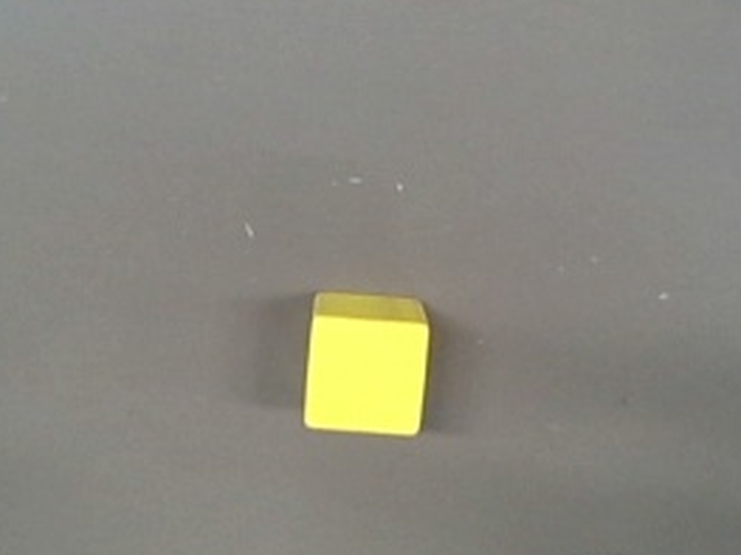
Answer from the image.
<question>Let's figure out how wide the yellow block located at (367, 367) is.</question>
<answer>Maybe 0.052 m.</answer>
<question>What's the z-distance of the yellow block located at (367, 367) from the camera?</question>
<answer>The camera is 0.462 m from the yellow block located at (367, 367).</answer>
